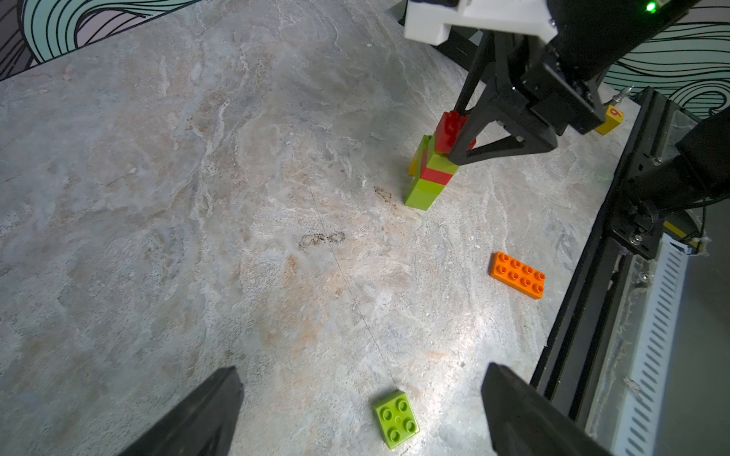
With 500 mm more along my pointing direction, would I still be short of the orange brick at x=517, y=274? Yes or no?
no
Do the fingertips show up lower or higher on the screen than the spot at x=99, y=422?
higher
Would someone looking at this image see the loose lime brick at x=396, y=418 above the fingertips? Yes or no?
no
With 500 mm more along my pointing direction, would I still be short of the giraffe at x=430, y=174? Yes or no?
no
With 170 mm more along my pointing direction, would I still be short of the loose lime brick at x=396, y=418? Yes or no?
no
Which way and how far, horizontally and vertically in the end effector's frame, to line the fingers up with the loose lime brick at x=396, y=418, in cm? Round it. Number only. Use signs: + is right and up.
[3, -17]
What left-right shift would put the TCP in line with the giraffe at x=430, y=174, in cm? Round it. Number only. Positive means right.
8
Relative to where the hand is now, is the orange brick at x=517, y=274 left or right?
right
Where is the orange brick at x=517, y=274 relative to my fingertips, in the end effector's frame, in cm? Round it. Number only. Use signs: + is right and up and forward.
[19, -10, 20]
